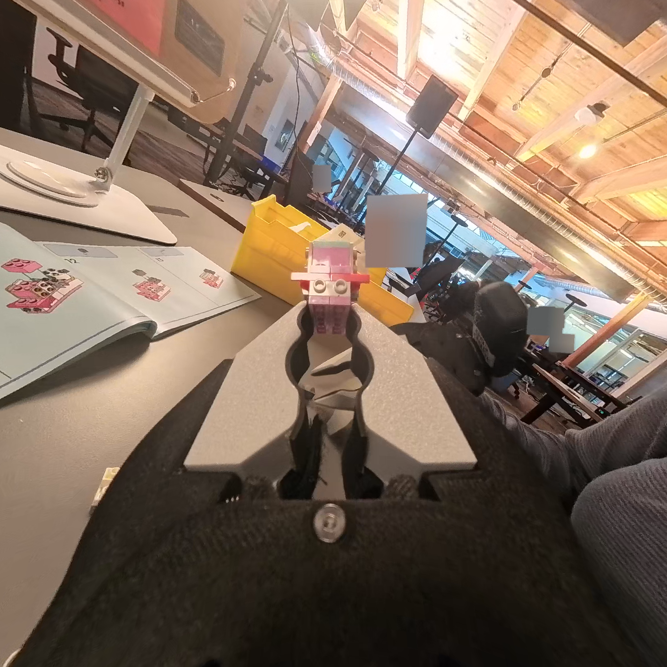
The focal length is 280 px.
**The point at <52, 532> or the point at <180, 476>: which one is nearer the camera?**
The point at <180, 476>

**What's the range from the camera to the point at <656, 43>?**
233 cm

**How much further from the lens than the point at <142, 620> is the point at <101, 102>?**
223 cm

**Need depth of the point at <505, 6> from the camera.**
301 cm

**what depth is the point at <497, 172> at**
495 cm

**How far is the point at <656, 43> from the point at <142, 620>?**
432 cm

